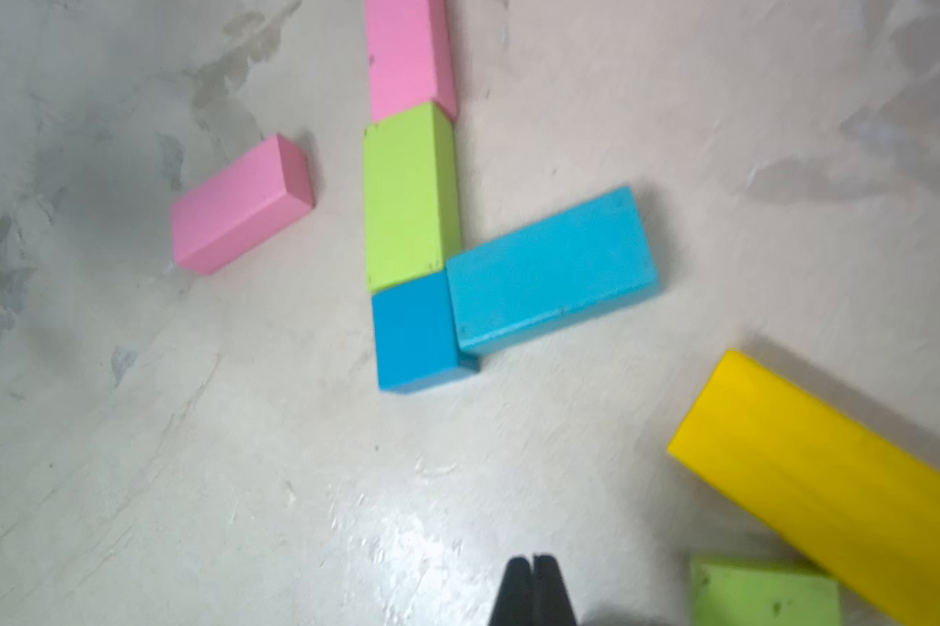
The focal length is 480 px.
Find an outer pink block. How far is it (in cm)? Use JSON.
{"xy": [230, 214], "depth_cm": 19.3}
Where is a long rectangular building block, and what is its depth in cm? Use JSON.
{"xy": [572, 267], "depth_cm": 13.7}
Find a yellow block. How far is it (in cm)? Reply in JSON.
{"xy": [891, 525], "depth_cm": 10.1}
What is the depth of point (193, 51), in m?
0.255
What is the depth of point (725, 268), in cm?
13.8
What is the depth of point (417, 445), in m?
0.159
